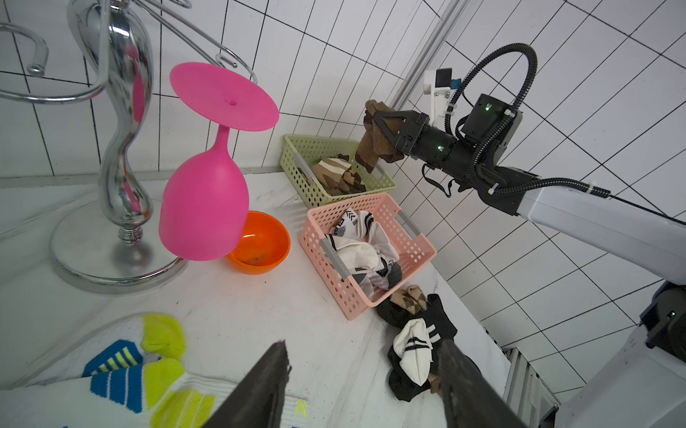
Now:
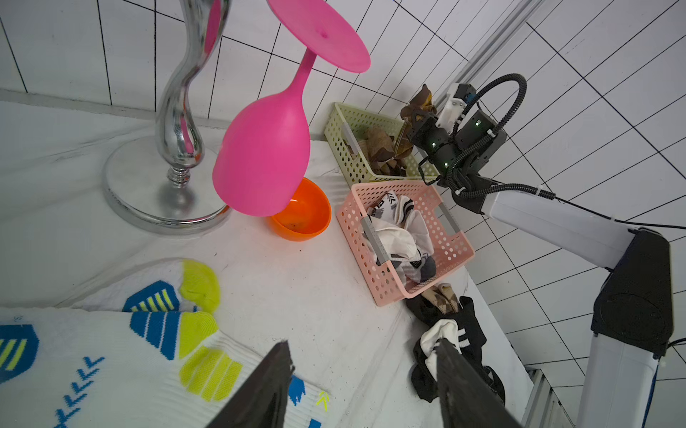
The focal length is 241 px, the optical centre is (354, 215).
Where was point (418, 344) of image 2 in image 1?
[392, 348]
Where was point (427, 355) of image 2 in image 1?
[400, 357]
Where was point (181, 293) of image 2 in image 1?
[143, 347]
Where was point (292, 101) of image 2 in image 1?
[219, 157]
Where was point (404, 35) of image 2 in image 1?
[339, 68]
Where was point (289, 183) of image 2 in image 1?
[234, 226]
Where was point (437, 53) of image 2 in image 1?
[373, 77]
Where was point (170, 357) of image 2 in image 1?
[138, 410]
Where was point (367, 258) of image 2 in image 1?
[332, 277]
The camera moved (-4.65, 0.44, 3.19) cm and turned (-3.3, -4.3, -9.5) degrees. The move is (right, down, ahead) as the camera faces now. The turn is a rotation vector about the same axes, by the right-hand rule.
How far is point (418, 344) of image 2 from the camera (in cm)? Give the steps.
In image 1: (392, 348)
Lens distortion: small, but non-square pixels can throw off triangulation
Estimated depth ≈ 41.9 cm
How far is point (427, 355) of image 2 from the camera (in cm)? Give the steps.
In image 1: (400, 357)
Lens distortion: small, but non-square pixels can throw off triangulation
Estimated depth ≈ 40.9 cm
